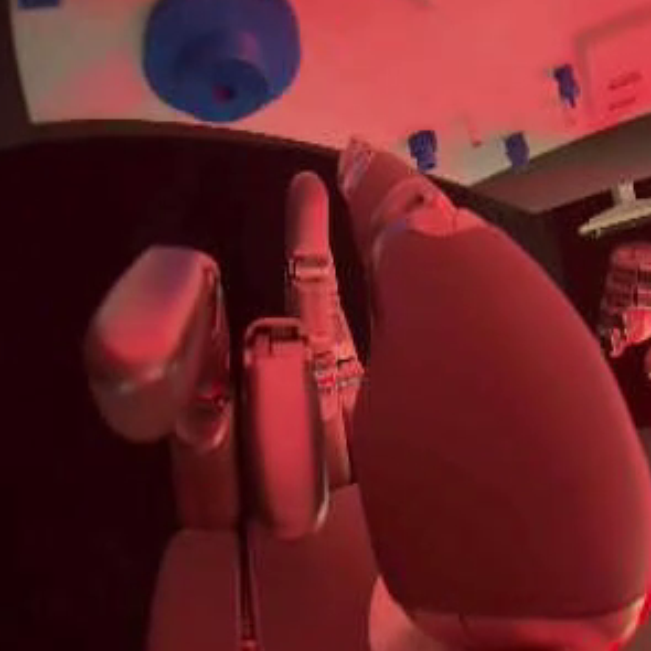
- Figure out whether the spot at (393,1) or the spot at (440,104) is nearer the camera.
= spot at (393,1)
- Give the depth of the spot at (524,177) relative to the camera. In cm, please. Digits only.
= 31.1
- Work out whether the spot at (212,98) or the spot at (435,95) is the more distant one.
= spot at (435,95)
